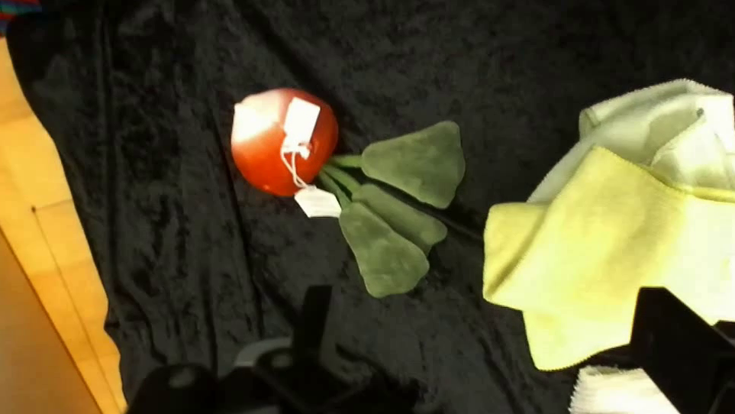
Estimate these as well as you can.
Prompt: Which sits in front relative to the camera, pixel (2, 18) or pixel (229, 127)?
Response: pixel (229, 127)

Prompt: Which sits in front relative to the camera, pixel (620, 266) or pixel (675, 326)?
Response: pixel (675, 326)

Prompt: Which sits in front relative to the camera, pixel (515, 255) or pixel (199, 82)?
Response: pixel (515, 255)

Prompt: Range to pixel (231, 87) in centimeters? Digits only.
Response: 45.9

